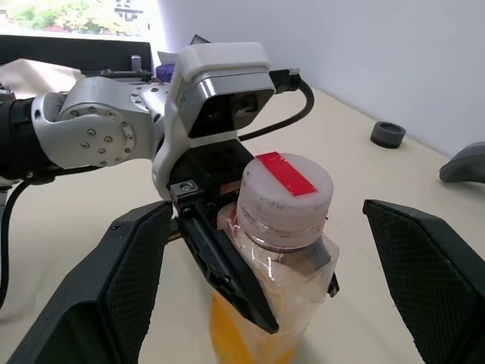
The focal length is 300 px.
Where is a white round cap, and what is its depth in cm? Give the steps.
Location: (282, 220)
Opposite edges: (240, 192), (328, 210)
Apparent size = √((328 - 240)² + (210 - 192)²) = 90 px
Actual size ≈ 3.5 cm
Depth = focal length · actual size / apparent size = 300 · 3.5 / 90 = 11.7 cm
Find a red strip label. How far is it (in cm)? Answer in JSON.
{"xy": [298, 186], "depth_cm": 11.6}
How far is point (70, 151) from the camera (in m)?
0.211
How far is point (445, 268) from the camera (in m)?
0.065
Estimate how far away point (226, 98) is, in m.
0.133
